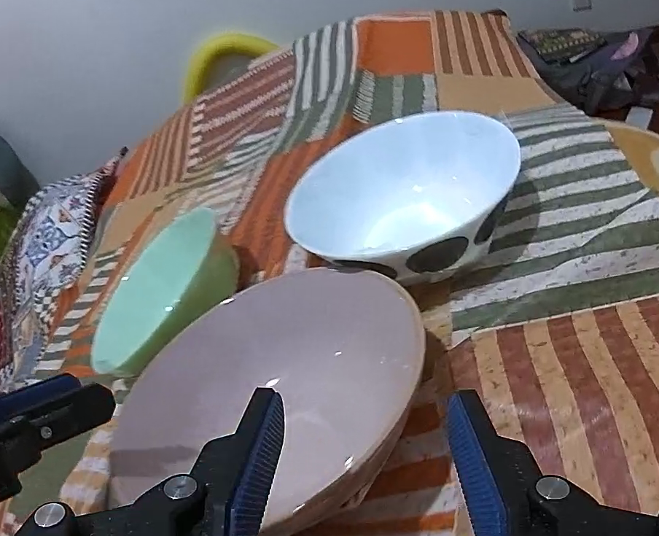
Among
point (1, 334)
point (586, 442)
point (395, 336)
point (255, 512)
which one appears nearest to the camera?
point (255, 512)

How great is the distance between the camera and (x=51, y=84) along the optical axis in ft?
4.221

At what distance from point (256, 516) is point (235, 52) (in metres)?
1.481

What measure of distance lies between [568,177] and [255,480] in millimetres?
262

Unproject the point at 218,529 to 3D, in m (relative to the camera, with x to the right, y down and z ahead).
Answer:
(-0.020, 0.044, 0.067)

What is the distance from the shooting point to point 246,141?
0.578m

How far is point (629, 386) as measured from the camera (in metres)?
0.147

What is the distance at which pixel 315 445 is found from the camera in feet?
0.674

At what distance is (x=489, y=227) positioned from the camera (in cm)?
21.8

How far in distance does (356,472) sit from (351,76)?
514mm

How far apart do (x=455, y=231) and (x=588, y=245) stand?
0.212 feet

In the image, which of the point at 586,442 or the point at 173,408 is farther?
the point at 173,408

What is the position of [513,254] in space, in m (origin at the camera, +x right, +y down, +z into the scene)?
(0.100, -0.008, 0.233)

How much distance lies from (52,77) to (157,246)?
139.7 cm

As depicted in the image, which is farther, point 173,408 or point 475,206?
point 475,206

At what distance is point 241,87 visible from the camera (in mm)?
686

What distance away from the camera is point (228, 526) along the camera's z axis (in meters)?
0.067

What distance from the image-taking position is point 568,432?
0.482 feet

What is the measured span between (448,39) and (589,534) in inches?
24.89

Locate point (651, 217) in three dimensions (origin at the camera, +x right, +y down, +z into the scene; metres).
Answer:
(0.153, -0.027, 0.175)

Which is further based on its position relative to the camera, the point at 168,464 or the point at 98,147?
the point at 98,147

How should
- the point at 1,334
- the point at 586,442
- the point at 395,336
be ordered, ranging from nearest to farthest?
the point at 586,442, the point at 395,336, the point at 1,334

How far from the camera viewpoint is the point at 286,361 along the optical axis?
235mm
